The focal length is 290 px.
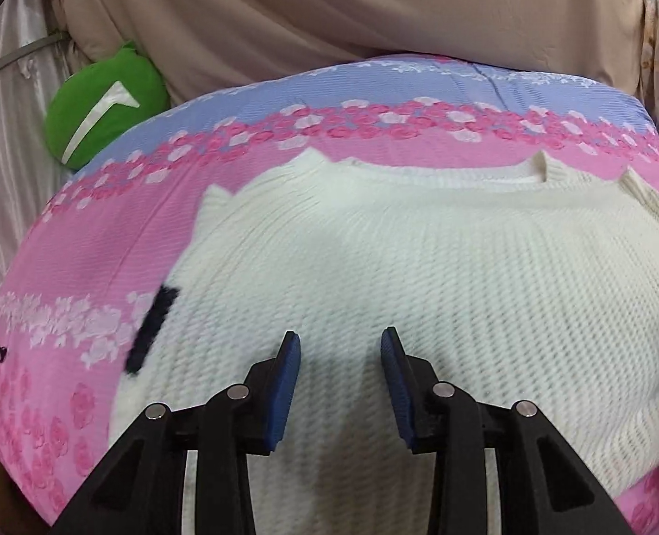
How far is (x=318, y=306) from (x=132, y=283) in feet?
0.60

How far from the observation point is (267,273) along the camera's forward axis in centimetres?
14.1

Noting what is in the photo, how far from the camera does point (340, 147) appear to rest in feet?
0.90

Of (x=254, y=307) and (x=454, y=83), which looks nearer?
(x=254, y=307)

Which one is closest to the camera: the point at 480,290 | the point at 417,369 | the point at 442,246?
the point at 417,369

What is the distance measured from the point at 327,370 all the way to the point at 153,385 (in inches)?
3.07

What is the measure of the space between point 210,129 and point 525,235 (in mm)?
410

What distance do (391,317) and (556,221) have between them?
0.13 m

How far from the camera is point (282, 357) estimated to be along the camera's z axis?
96mm

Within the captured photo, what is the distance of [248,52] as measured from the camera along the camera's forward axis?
471 millimetres

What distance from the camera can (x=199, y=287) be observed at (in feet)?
0.44

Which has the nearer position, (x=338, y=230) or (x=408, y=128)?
(x=338, y=230)

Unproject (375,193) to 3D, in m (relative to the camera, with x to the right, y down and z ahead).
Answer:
(0.032, -0.052, 0.192)

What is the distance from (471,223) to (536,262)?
0.150 ft

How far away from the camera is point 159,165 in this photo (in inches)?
12.98

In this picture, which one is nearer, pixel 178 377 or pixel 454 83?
pixel 178 377

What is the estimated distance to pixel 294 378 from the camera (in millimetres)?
100

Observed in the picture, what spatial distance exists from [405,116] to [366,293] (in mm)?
271

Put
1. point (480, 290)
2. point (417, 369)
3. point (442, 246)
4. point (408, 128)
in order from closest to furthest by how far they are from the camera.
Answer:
point (417, 369)
point (480, 290)
point (442, 246)
point (408, 128)

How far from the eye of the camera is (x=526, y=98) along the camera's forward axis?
12.46 inches

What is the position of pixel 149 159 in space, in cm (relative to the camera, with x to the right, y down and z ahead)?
(-27.7, -16.3, 35.3)

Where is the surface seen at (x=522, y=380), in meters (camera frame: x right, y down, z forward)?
(0.077, 0.046, 0.089)

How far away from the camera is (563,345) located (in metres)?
0.09
